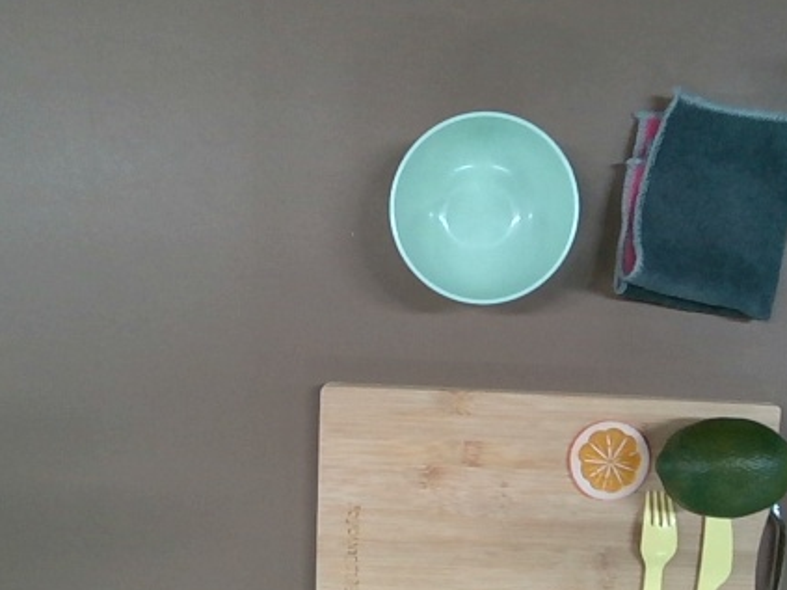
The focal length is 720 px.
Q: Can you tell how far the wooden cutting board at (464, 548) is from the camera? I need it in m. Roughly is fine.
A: 0.53 m.
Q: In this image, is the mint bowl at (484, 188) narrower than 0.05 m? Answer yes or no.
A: No.
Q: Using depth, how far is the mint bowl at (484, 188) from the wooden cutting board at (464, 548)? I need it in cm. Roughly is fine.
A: 26 cm.
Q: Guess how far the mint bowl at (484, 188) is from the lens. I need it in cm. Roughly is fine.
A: 49 cm.
